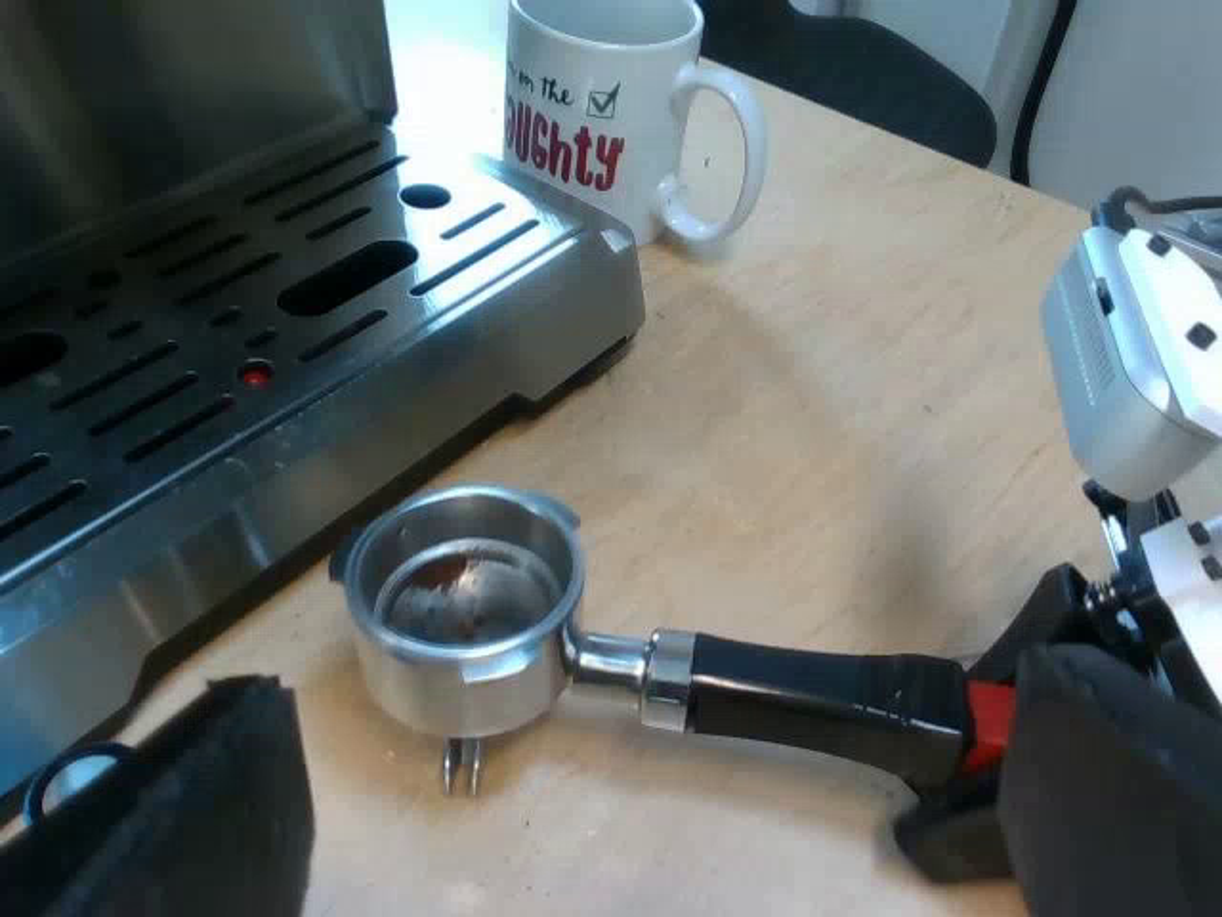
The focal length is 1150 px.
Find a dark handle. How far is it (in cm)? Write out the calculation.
Position in the image: (892, 715)
Opposite edges: (689, 699), (970, 726)
Apparent size = sqrt((970 - 689)**2 + (726 - 699)**2) = 282 px
True size ~ 6.9 cm
Distance from the camera = focal length * true size / apparent size = 1150 * 6.9 / 282 = 28.1 cm
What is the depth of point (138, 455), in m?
0.317
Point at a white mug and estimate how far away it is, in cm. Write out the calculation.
Position in the image: (604, 75)
Opposite edges: (506, 122), (764, 122)
Apparent size = 764 - 506 = 258 px
True size ~ 11.1 cm
Distance from the camera = focal length * true size / apparent size = 1150 * 11.1 / 258 = 49.5 cm
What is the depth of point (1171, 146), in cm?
128.9
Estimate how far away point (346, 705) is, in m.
0.331
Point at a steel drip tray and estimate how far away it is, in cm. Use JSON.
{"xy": [226, 367], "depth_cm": 34.4}
